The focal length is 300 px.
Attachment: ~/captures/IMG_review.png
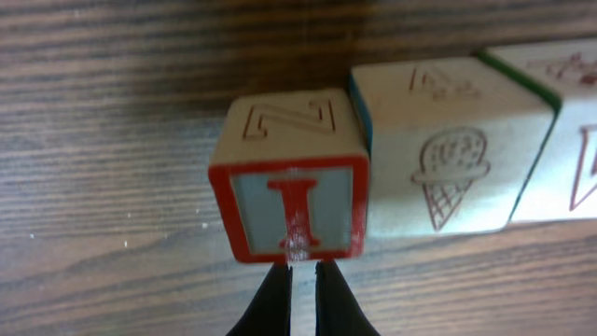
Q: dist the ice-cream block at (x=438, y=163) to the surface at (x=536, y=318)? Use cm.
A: 14.6
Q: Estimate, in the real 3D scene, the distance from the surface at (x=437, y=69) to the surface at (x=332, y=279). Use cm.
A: 5.6
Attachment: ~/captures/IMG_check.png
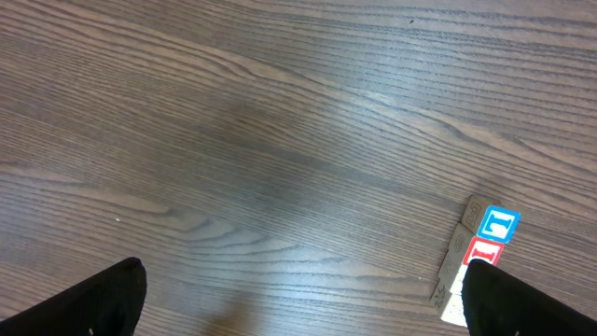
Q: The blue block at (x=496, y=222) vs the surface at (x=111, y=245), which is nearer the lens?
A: blue block at (x=496, y=222)
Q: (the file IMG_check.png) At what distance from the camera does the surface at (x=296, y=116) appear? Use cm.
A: 28.1
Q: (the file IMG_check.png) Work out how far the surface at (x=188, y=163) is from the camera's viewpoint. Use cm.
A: 29.7
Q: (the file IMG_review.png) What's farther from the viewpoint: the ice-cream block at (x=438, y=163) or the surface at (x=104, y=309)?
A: surface at (x=104, y=309)
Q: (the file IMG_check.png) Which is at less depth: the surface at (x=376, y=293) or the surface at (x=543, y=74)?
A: surface at (x=543, y=74)
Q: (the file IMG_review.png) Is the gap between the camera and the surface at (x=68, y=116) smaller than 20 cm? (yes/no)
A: yes
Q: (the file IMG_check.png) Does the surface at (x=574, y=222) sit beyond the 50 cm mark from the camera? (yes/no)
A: no
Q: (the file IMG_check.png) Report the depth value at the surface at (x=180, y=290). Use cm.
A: 33.0
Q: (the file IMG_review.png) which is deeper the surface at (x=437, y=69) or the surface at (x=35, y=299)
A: surface at (x=35, y=299)
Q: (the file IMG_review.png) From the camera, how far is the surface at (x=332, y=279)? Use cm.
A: 7.8
